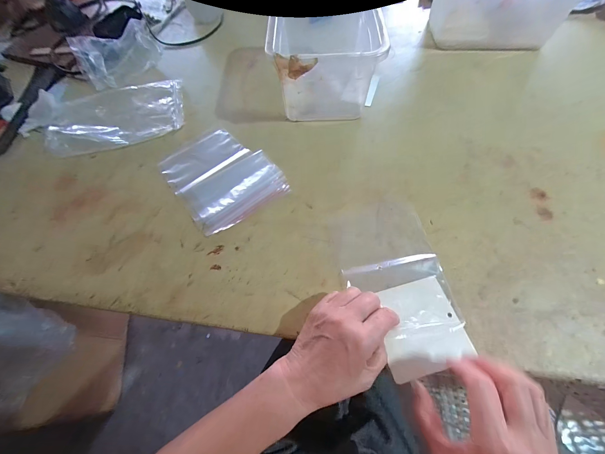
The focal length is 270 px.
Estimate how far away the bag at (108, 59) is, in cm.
57.8
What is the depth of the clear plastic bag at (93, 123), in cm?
51.0
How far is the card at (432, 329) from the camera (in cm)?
31.8
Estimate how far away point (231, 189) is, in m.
0.432
